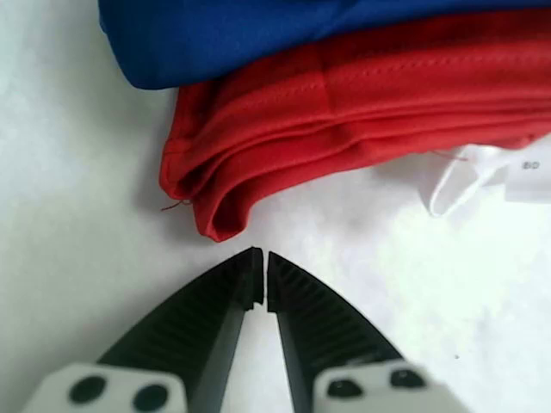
Along the viewing direction, how far away is the spot at (342,195) (centimetres)? No need to be exact. Answer in JSON.
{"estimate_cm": 14}

Along the viewing direction, how far away is the spot at (121,226) (centimetres)? No need to be exact. Answer in JSON.
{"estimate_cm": 14}

Along the viewing direction, how far away is the spot at (283,162) (centimetres)? No need to be exact. Answer in JSON.
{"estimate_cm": 10}

Along the viewing direction, how far away is the spot at (41,289) (centimetres)? No need to be exact. Answer in JSON.
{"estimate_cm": 13}

Along the viewing direction, how far away is the spot at (498,64) (centimetres)? No need to be exact. Answer in JSON.
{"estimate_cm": 8}

Along the viewing direction, how far away is the spot at (225,263) (centimetres)? No need to be exact. Answer in JSON.
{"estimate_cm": 12}

